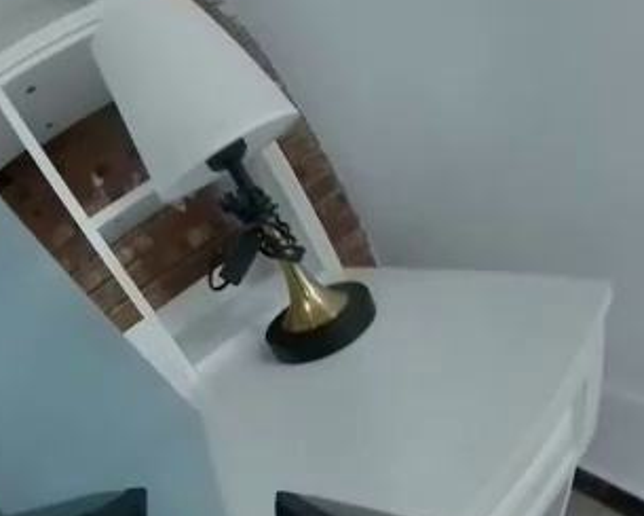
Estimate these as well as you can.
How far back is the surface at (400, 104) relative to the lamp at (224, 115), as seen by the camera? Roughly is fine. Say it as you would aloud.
Four hundred twenty-nine millimetres.
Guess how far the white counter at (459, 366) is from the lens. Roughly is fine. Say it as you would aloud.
Two hundred forty millimetres.
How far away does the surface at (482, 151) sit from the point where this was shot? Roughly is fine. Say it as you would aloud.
Five hundred ninety-six millimetres.
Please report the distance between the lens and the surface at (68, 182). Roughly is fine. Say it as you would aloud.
Five hundred fifty millimetres.
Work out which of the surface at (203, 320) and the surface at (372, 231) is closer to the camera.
The surface at (203, 320).
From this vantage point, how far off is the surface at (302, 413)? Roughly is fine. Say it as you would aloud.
Two hundred fifty-four millimetres.
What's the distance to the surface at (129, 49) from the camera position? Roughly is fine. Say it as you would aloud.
Two hundred thirty-four millimetres.
